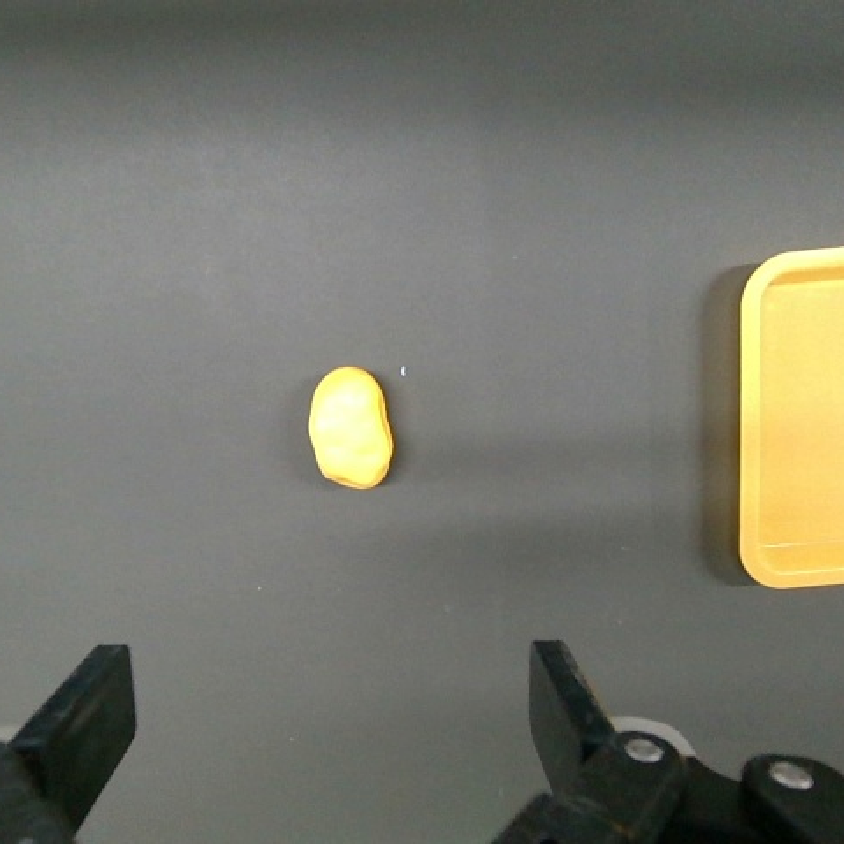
**Question:** How far off are the gripper fingertips from the yellow-tan potato?
Options: 149 mm | 355 mm | 96 mm | 230 mm
**Answer:** 355 mm

